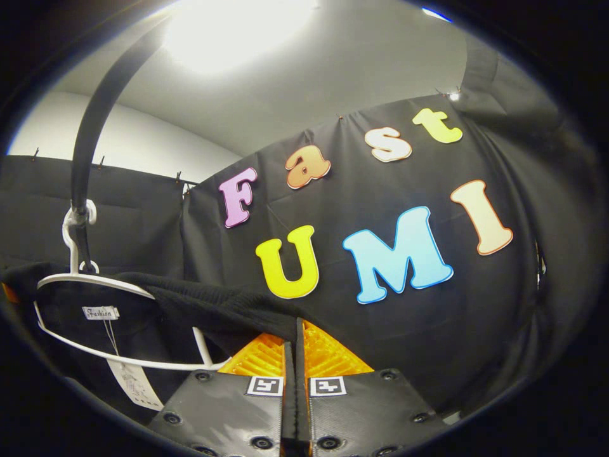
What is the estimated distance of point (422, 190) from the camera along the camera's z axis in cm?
65.4

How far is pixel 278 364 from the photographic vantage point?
8.1 cm

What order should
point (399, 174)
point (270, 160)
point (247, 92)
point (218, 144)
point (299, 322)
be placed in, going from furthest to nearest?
point (218, 144)
point (247, 92)
point (270, 160)
point (399, 174)
point (299, 322)

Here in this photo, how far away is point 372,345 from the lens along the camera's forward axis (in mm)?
558

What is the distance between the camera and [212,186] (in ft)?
3.899

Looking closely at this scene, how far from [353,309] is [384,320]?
0.395 ft

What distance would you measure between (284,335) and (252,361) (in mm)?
31

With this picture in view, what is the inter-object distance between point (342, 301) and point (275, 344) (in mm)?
626

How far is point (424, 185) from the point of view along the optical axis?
0.655m

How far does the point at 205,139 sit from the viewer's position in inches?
99.30

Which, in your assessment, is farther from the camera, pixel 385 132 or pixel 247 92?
pixel 247 92

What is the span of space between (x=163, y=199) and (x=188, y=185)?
25.5 cm

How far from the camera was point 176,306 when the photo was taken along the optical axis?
0.128m

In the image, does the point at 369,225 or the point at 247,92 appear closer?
the point at 369,225

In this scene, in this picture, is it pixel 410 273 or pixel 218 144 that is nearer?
pixel 410 273

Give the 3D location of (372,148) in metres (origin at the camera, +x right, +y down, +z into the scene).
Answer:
(0.302, -0.400, 0.804)

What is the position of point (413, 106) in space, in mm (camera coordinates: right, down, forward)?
(577, -717, 757)

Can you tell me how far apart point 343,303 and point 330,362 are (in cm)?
63.7

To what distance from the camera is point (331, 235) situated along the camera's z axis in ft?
2.549

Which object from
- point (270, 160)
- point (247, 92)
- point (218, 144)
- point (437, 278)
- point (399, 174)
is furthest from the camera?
point (218, 144)

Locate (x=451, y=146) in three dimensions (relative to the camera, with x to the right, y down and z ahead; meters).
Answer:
(0.637, -0.404, 0.634)

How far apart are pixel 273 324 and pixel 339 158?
2.909 ft

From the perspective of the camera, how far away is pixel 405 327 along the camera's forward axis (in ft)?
1.747
